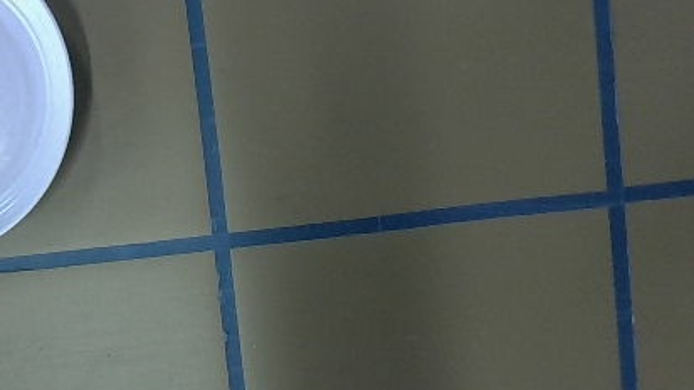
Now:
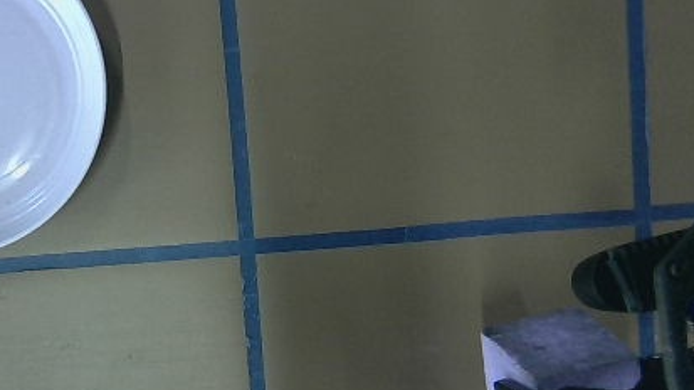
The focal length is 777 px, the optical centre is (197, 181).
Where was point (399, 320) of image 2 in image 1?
[375, 310]
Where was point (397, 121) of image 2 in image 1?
[366, 111]
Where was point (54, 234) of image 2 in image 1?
[28, 235]
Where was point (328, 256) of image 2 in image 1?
[302, 248]
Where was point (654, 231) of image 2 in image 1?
[627, 212]
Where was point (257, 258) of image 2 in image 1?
[232, 252]
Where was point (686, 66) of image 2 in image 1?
[654, 46]
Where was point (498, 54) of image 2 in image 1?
[465, 41]
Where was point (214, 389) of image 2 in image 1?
[193, 385]
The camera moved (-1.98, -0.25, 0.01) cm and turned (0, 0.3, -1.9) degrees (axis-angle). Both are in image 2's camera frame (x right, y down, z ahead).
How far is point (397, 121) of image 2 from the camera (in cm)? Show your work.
In image 1: (366, 111)
Lens distortion: small
Corrected for the turn = (366, 111) rotated by (0, -0.3, 1.9) degrees = (364, 117)
Disparity in x = 364 − 397 = -33 px
Pixels from centre = 364 − 197 = 167 px
Depth = (focal length × move right − pixels from centre × move ahead) ÷ disparity = (777 × (-1.98) − 167 × 0.01) ÷ (-33) = (-1538.46 − 1.67) ÷ (-33) = -1540.13 ÷ (-33) = 46.7 cm
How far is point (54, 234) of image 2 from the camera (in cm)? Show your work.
In image 1: (28, 235)
Lens distortion: small
Corrected for the turn = (28, 235) rotated by (0, -0.3, 1.9) degrees = (22, 229)
Disparity in x = 22 − 54 = -32 px
Pixels from centre = 22 − 197 = -175 px
Depth = (focal length × move right − pixels from centre × move ahead) ÷ disparity = (777 × (-1.98) − (-175) × 0.01) ÷ (-32) = (-1538.46 − (-1.75)) ÷ (-32) = -1536.71 ÷ (-32) = 48.0 cm
